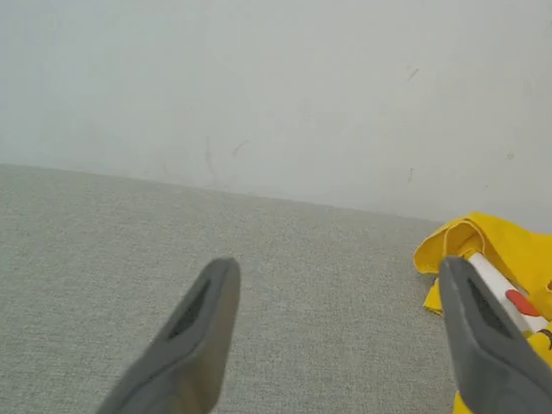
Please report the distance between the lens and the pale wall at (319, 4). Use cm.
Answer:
roughly 53.7 cm
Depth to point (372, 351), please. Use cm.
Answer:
roughly 28.8 cm
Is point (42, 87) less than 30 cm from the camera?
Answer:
no
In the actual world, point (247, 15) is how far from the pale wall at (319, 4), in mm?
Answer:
roughly 82 mm
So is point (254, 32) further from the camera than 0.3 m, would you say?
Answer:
yes
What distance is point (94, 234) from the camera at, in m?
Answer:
roughly 0.391 m
